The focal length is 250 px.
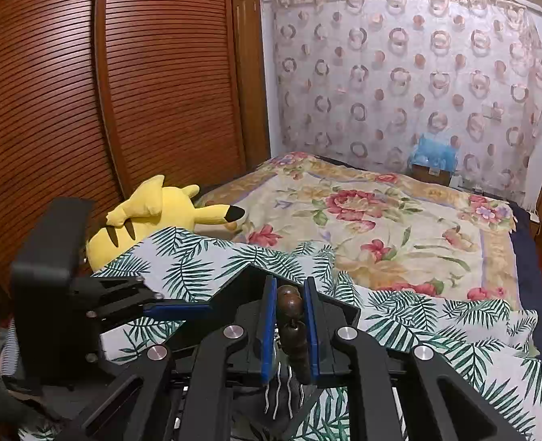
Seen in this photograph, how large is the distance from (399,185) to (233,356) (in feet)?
4.039

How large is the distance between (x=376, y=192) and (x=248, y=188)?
23.34 inches

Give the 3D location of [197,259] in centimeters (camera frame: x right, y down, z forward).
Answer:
(-11.3, 5.9, 36.6)

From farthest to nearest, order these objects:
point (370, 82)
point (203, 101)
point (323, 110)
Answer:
point (323, 110) → point (370, 82) → point (203, 101)

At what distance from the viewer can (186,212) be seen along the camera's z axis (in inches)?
29.06

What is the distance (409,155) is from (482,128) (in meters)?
0.648

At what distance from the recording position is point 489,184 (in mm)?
1285

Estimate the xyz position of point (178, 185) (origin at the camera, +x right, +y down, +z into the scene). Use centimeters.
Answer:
(-42.7, -16.0, 108.2)

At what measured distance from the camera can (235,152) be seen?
4.364 feet

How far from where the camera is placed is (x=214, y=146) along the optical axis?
47.09 inches

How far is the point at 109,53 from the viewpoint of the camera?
60.9 centimetres

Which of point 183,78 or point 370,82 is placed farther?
point 370,82

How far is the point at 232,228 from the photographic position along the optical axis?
86.3 cm

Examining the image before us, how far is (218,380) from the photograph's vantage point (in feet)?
0.190

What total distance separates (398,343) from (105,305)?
27.0cm

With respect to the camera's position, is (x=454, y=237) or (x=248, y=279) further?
(x=454, y=237)

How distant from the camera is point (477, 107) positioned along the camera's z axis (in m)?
1.138
